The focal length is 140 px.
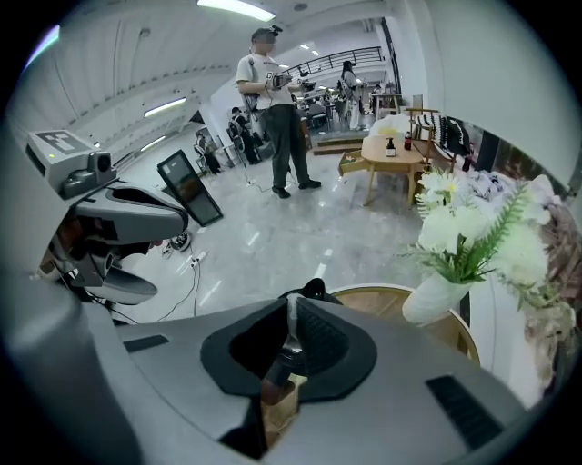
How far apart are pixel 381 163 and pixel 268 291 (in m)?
1.27

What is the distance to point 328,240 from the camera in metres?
1.08

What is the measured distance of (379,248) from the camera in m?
0.89

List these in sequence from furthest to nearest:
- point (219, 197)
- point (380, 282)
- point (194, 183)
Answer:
point (219, 197) > point (194, 183) > point (380, 282)

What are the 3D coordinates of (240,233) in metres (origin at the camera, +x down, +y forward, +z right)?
(0.023, 1.499, -0.594)

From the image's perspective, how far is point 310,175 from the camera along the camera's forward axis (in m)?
2.04

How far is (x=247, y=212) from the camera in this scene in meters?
1.80

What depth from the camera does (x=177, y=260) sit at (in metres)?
1.53

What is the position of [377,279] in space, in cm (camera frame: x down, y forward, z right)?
(29.5, 75.2, 52.7)

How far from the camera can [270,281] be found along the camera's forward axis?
3.172 ft

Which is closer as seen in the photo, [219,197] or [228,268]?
[228,268]

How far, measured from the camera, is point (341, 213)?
49.17 inches

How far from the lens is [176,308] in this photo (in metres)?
0.99

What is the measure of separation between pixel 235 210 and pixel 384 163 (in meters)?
1.91

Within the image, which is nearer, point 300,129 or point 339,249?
point 339,249

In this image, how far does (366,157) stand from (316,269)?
94.8cm

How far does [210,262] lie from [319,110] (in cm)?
459.7

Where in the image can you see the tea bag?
[292,324]
